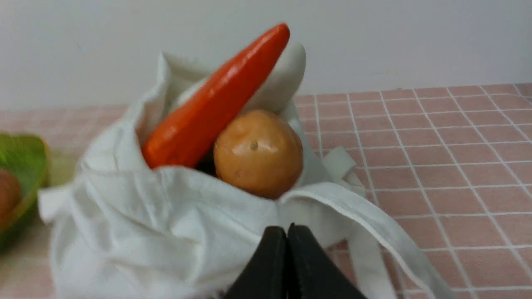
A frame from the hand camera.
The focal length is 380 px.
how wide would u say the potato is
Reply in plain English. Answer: Probably around 63 mm.
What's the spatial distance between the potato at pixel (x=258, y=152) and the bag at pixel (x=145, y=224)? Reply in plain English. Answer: Around 85 mm, point to point.
